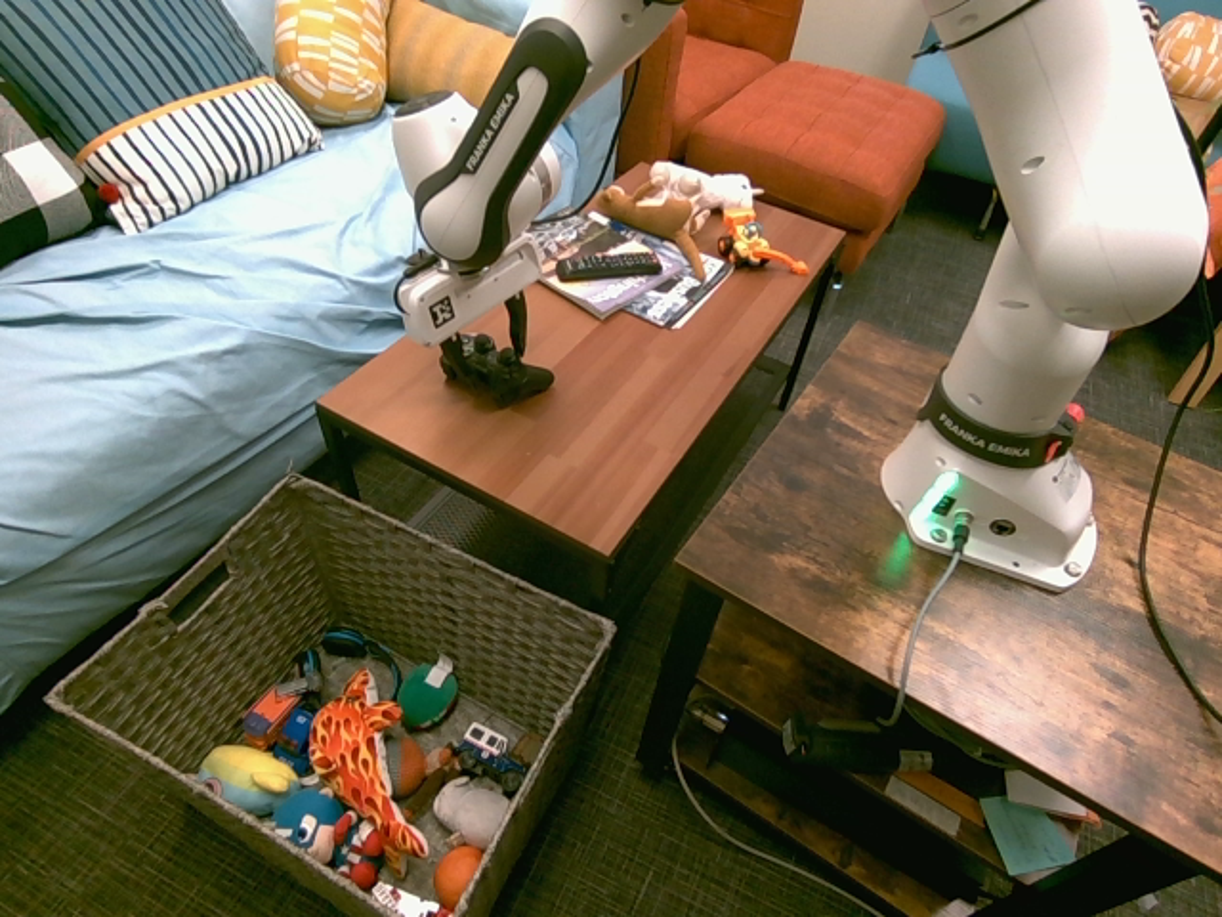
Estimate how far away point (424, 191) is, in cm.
71.4
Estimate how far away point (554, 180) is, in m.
0.790
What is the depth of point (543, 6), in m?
0.601
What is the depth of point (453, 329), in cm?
90.8
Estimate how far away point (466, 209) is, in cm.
69.7
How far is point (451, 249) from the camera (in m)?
0.728
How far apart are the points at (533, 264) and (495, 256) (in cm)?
23.0
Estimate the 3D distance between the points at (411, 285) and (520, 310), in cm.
17.0
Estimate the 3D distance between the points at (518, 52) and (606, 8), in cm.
7.8
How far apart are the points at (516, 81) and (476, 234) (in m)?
0.143
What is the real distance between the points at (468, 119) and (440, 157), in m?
0.049
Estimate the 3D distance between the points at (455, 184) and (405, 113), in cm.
13.7
